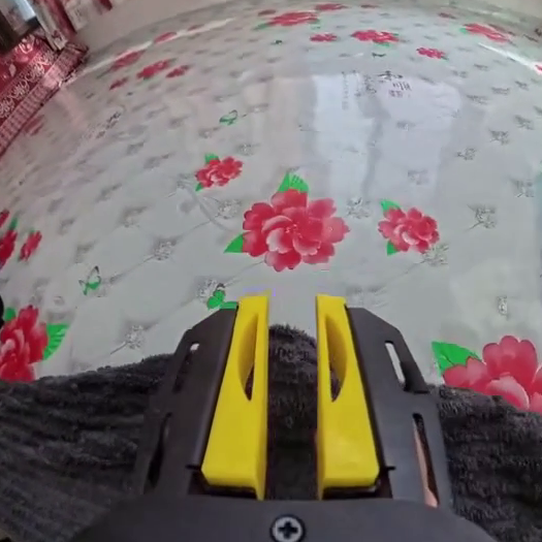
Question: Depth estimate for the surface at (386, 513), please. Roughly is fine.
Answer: About 4 cm.

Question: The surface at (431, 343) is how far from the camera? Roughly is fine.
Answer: About 30 cm.

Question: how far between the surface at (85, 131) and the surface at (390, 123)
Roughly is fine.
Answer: About 91 cm.

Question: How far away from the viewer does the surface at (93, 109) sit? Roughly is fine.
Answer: About 88 cm.

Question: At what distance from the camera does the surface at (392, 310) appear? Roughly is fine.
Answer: About 33 cm.

